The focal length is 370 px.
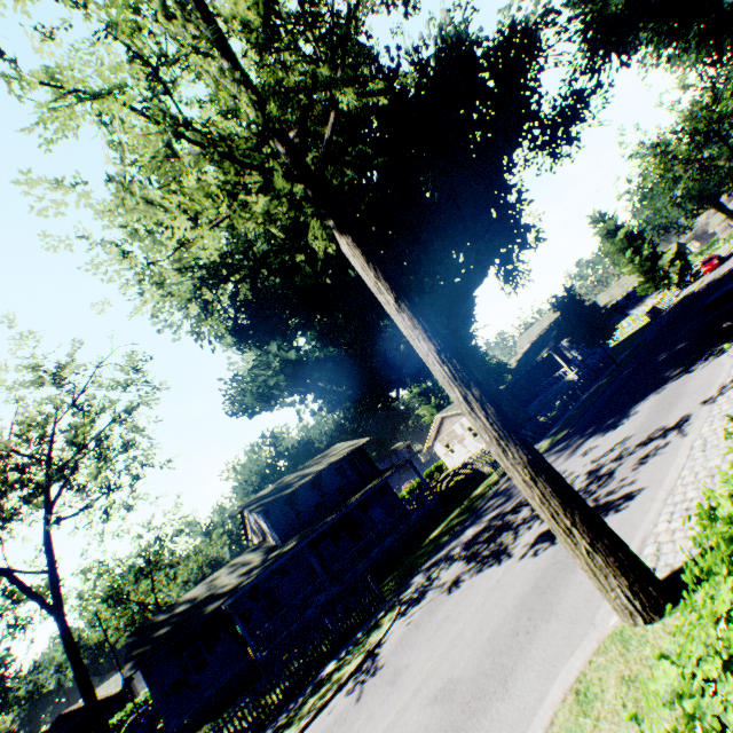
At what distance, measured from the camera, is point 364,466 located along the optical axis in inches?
1284

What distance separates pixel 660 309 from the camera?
142 feet

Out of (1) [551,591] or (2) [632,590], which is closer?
(2) [632,590]

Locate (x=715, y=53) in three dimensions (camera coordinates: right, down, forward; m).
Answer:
(29.90, -26.86, 31.42)

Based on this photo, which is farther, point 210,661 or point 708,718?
point 210,661

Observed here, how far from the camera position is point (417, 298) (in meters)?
23.8

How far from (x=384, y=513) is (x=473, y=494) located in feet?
30.1

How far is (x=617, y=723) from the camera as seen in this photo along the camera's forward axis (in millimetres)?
4574

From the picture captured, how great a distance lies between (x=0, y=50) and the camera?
17.2 feet

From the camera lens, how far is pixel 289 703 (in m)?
13.4

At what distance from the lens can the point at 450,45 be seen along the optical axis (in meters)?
23.3

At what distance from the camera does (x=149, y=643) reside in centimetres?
2258

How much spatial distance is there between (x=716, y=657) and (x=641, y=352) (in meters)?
32.8

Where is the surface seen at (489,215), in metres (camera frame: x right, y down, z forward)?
(11.15, -13.64, 33.19)

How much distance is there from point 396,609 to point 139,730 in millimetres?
25225

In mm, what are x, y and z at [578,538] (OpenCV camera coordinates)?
(3469, 2815, 5984)

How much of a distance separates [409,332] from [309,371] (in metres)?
15.8

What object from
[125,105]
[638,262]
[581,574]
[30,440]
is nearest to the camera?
[125,105]

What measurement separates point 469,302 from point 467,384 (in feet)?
93.0

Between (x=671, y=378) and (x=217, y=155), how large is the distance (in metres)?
19.8

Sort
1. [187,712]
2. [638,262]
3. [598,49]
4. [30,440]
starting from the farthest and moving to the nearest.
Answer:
[638,262] > [30,440] > [598,49] > [187,712]

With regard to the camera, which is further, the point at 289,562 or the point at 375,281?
the point at 289,562

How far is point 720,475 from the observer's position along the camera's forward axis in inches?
147
